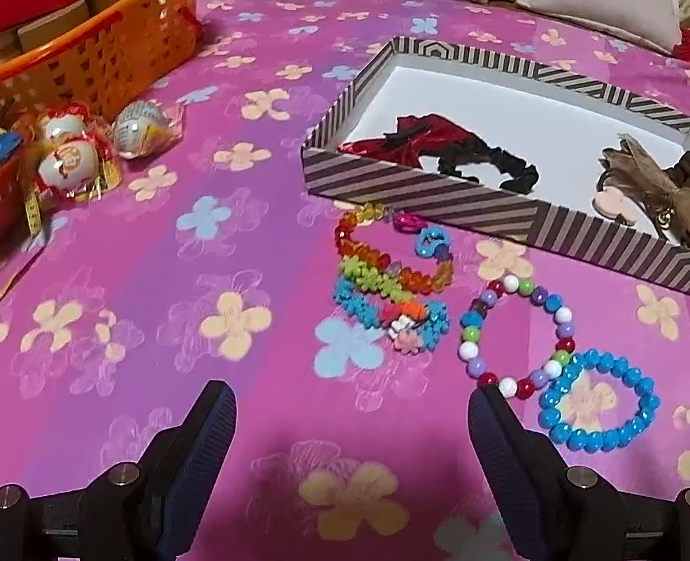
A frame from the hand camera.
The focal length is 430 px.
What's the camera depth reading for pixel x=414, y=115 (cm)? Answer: 34.6 centimeters.
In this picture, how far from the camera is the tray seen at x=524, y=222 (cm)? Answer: 23.6 centimeters.
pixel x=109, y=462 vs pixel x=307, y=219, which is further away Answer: Pixel x=307, y=219.
